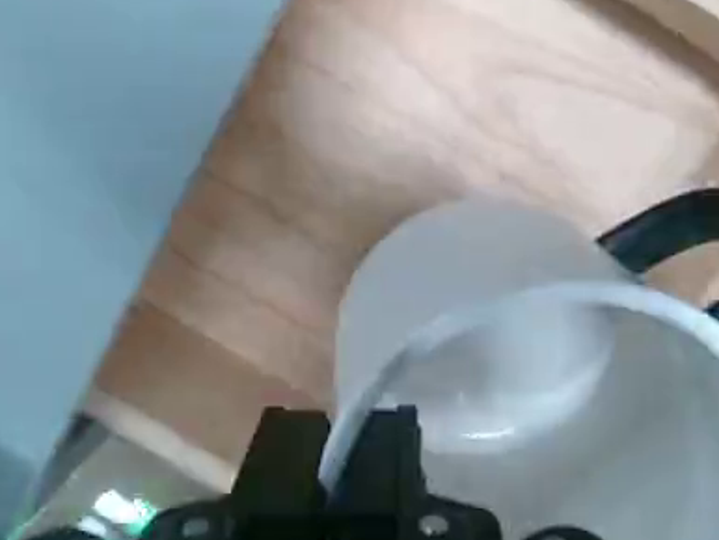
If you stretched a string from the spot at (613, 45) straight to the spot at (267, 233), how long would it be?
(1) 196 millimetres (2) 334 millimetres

1

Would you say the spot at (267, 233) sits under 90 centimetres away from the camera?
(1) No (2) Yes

2

